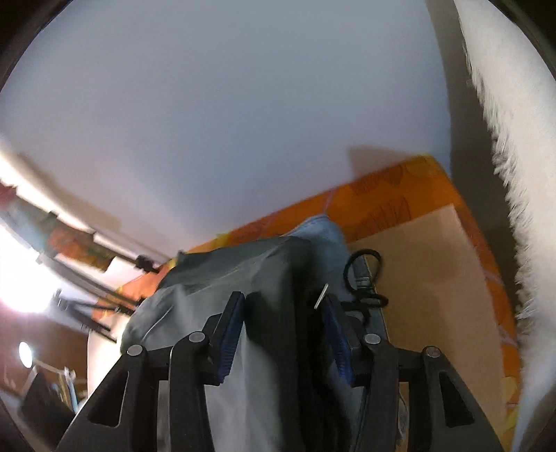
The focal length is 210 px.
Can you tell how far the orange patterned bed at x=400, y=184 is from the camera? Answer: roughly 0.218 m
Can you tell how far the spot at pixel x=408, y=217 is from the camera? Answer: roughly 0.194 m
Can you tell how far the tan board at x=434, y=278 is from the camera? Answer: roughly 0.147 m
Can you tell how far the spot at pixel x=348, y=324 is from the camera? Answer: roughly 0.084 m
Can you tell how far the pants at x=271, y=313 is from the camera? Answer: roughly 0.110 m
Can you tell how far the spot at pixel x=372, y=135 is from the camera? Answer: roughly 0.201 m
